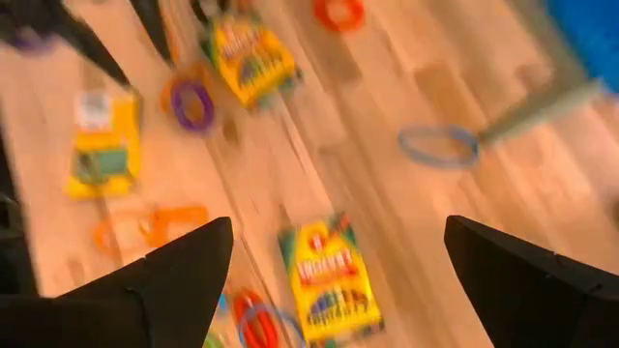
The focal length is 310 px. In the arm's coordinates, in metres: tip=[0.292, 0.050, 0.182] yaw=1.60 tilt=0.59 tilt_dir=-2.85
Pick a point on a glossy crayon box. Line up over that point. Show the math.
Glossy crayon box: pixel (338, 310)
Going straight down, the gripper lands at: (362, 234)
Offset right in the picture ≈ -0.023 m
Offset up in the picture ≈ -0.065 m
Picture right, in the arm's axes = (cos(yaw), sin(yaw)) = (cos(1.60), sin(1.60)) = (-0.029, 1.000)
Picture up, in the arm's axes = (-sin(yaw), cos(yaw)) = (-1.000, -0.029)
Move = offset right · picture right + offset up · picture up = -0.023 · (-0.029, 1.000) + (-0.065) · (-1.000, -0.029) = (0.066, -0.021) m
Goal = tip + move = (0.292, 0.050) + (0.066, -0.021) = (0.358, 0.029) m
Length of the move = √(0.066² + (-0.021)²) = 0.069 m
Lined up already (within 0.02 m)? 0.069 ≥ 0.02, so no
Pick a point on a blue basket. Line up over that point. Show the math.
Blue basket: pixel (585, 18)
Going straight down, the gripper lands at: (362, 234)
Offset right in the picture ≈ 0.228 m
Offset up in the picture ≈ 0.211 m
Picture right, in the arm's axes = (cos(yaw), sin(yaw)) = (cos(1.60), sin(1.60)) = (-0.029, 1.000)
Picture up, in the arm's axes = (-sin(yaw), cos(yaw)) = (-1.000, -0.029)
Move = offset right · picture right + offset up · picture up = 0.228 · (-0.029, 1.000) + 0.211 · (-1.000, -0.029) = (-0.218, 0.222) m
Goal = tip + move = (0.292, 0.050) + (-0.218, 0.222) = (0.074, 0.272) m
Length of the move = √((-0.218)² + 0.222²) = 0.311 m
Lined up already (within 0.02 m)? 0.311 ≥ 0.02, so no
